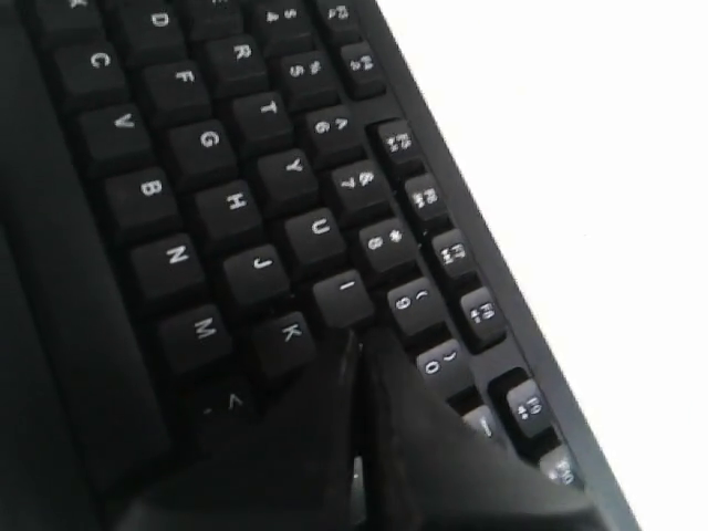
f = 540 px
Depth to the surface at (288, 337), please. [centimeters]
Around 13.8 centimeters.
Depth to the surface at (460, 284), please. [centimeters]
Around 16.1 centimeters.
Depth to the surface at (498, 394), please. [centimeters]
Around 15.7 centimeters.
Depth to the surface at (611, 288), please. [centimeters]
Around 21.3 centimeters.
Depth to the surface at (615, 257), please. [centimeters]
Around 22.0 centimeters.
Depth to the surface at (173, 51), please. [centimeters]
Around 15.4 centimeters.
